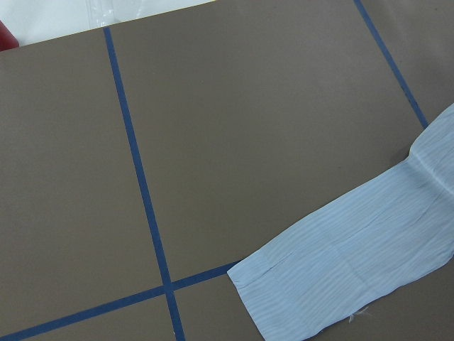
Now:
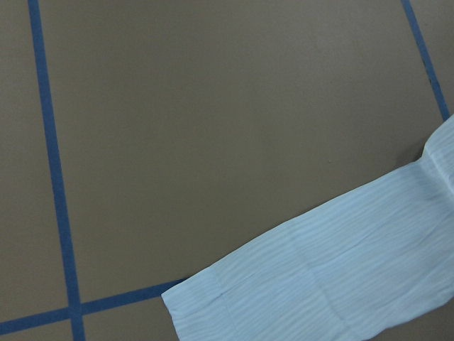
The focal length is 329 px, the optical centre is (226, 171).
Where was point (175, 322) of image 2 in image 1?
[239, 290]
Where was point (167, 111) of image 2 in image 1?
[218, 143]
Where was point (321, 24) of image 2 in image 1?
[320, 71]
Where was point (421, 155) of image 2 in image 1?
[407, 155]
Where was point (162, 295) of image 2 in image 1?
[228, 272]
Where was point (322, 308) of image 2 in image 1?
[347, 274]
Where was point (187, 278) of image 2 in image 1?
[244, 258]
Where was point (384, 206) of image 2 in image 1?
[385, 195]
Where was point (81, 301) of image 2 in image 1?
[172, 280]
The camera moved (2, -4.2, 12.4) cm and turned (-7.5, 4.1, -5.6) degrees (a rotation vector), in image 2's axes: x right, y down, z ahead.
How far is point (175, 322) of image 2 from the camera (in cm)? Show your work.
Match in image 1: (239, 290)
Lens distortion: small
With the camera's turn undone = (239, 290) rotated by (7.5, -4.1, 5.6) degrees = (206, 243)
Parallax in y = 243 − 322 = -79 px
Pixels from centre = 243 − 171 = 72 px
Depth = (focal length × move down − pixels from centre × move ahead) / parallax = (329 × (-4.2) − 72 × 12.4) / (-79) = (-1381.8 − 892.8) / (-79) = -2274.6 / (-79) = 28.8 cm
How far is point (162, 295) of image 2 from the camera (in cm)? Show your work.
Match in image 1: (228, 272)
Lens distortion: small
With the camera's turn undone = (228, 272) rotated by (7.5, -4.1, 5.6) degrees = (197, 225)
Parallax in y = 225 − 295 = -70 px
Pixels from centre = 225 − 171 = 54 px
Depth = (focal length × move down − pixels from centre × move ahead) / parallax = (329 × (-4.2) − 54 × 12.4) / (-70) = (-1381.8 − 669.6) / (-70) = -2051.4 / (-70) = 29.3 cm
